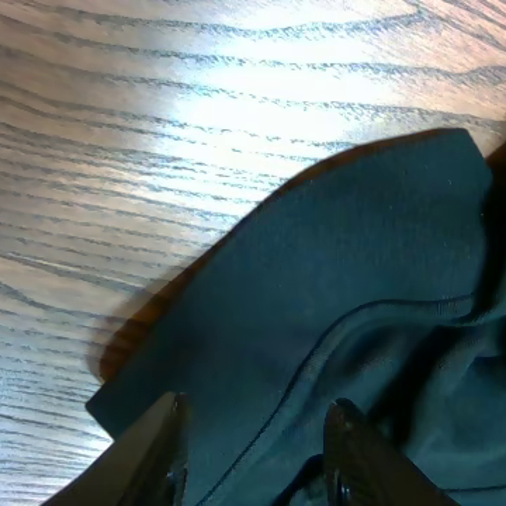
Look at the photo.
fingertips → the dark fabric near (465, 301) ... 11.2 centimetres.
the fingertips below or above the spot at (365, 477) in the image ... Above.
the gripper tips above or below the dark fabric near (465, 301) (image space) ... Below.
